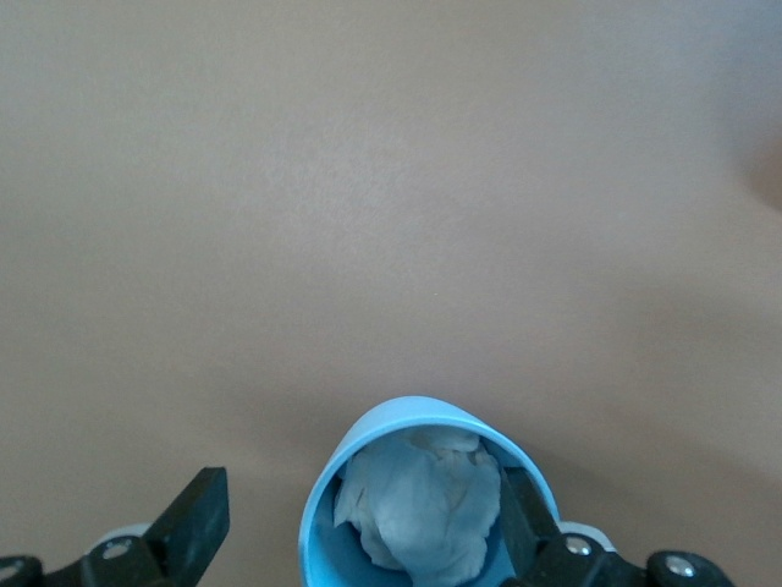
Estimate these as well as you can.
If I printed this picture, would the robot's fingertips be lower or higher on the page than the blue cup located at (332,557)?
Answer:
Higher.
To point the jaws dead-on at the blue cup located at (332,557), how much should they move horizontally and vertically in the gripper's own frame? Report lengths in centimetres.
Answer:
Left 1.3 cm; down 3.7 cm.
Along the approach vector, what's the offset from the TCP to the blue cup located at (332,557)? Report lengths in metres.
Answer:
0.012 m.
